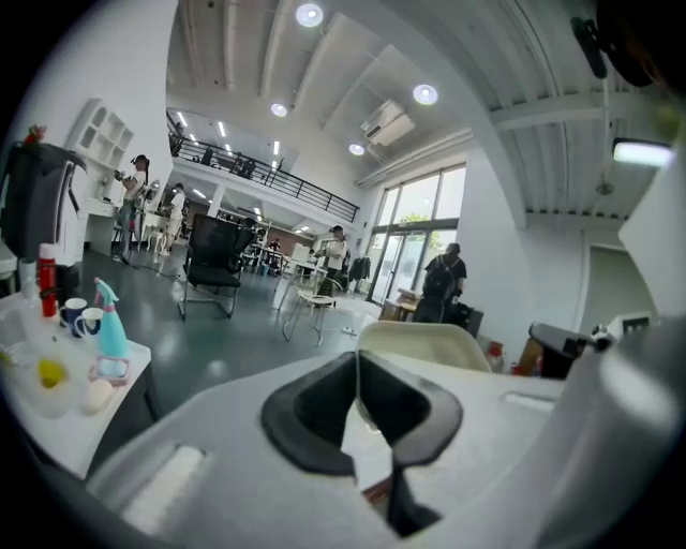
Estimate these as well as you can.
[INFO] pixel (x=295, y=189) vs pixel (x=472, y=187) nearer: pixel (x=472, y=187)
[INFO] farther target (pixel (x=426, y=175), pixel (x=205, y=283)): pixel (x=426, y=175)
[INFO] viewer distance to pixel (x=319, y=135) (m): 5.07
